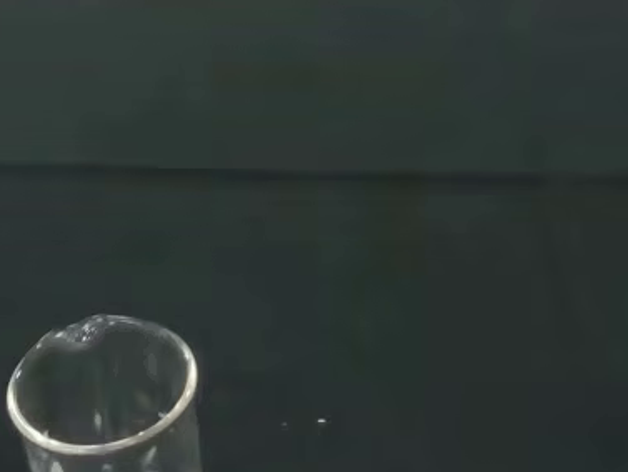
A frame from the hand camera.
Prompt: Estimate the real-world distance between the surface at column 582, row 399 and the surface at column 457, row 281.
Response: 100 mm

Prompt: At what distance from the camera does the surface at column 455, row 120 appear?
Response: 688 mm

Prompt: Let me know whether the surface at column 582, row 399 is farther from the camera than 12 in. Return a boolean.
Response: True

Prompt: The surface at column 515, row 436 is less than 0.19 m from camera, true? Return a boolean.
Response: False

